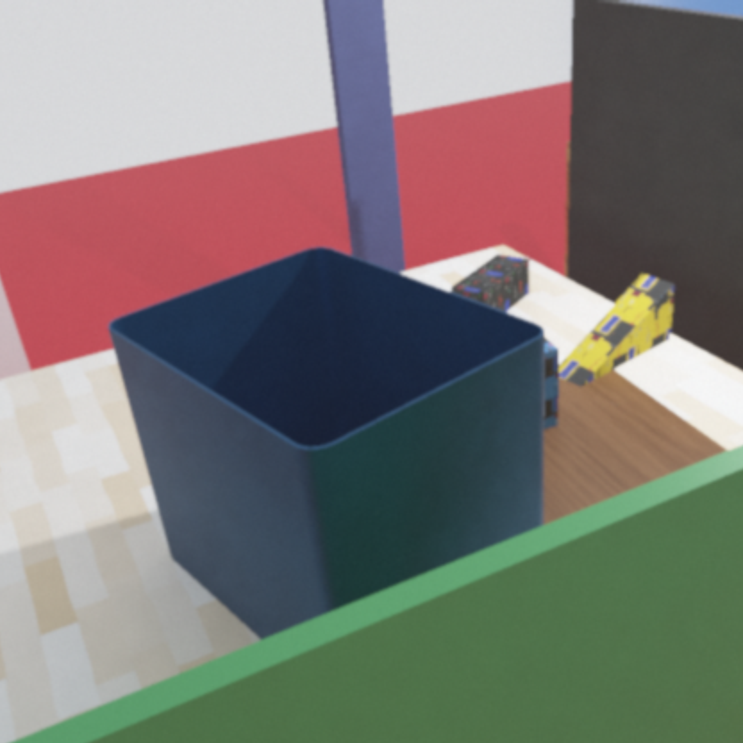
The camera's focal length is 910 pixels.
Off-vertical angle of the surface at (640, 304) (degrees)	66
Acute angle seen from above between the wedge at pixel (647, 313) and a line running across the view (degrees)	37
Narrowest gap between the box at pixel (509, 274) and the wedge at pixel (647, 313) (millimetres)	176
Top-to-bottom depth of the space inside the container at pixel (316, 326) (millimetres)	282
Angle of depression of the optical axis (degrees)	28
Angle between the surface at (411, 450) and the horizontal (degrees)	90
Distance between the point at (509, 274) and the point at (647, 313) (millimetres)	260
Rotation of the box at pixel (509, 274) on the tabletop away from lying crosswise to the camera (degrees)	54
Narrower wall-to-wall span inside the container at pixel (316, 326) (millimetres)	263
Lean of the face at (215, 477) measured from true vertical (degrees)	0
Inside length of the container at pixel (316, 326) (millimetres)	340
